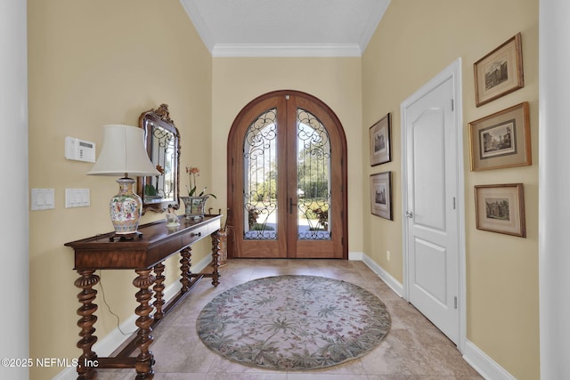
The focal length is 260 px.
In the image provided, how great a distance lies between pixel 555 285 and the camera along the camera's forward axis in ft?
3.61

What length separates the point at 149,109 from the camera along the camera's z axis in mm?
2496

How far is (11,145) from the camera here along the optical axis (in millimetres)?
1165

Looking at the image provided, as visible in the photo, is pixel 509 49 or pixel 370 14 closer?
pixel 509 49

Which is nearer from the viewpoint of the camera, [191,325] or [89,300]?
[89,300]

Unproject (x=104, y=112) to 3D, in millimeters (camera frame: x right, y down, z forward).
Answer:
(-1327, -570, 1902)

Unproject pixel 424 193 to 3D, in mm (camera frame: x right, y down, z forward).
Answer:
(1341, 34, 2488)

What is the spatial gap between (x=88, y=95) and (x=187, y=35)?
7.07ft

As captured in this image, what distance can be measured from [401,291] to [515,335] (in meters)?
1.46

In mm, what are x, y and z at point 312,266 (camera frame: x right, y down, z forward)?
(421, 1186, 4004)

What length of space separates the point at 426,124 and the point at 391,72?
3.67 feet

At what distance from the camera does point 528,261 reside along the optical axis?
4.64 ft

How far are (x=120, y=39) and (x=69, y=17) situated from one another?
0.48m

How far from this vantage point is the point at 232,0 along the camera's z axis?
11.0 ft

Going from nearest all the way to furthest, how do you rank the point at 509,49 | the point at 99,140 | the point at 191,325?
the point at 509,49, the point at 99,140, the point at 191,325

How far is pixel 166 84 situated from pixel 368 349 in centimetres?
316

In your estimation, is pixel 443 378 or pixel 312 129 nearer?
pixel 443 378

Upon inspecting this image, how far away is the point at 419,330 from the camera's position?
2.23m

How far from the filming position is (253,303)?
108 inches

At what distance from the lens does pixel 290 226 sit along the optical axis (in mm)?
4375

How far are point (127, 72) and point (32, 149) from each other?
3.56ft

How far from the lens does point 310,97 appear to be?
14.4ft

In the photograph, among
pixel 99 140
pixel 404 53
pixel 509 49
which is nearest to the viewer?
pixel 509 49
